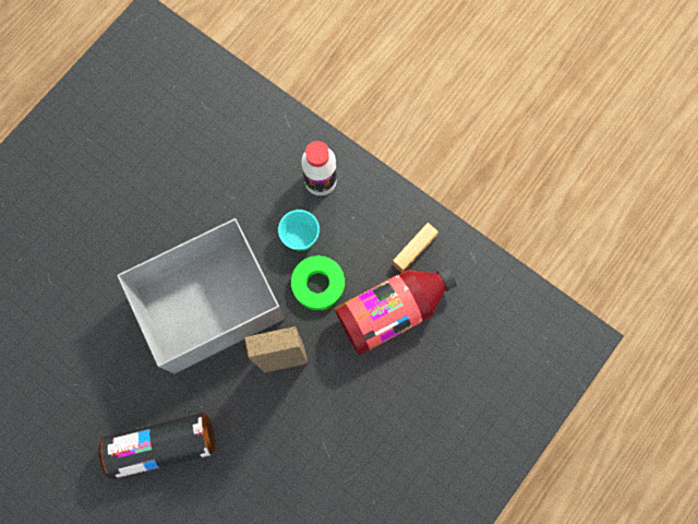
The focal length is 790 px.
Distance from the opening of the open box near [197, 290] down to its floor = 0.088 m
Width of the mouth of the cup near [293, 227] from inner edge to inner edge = 0.050 m
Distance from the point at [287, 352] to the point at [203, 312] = 0.204 m
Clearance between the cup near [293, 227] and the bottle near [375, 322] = 0.088 m
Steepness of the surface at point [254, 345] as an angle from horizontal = 0°
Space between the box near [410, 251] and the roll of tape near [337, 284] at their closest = 0.068 m
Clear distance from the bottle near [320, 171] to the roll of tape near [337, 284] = 0.091 m
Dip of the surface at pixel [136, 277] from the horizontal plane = 90°
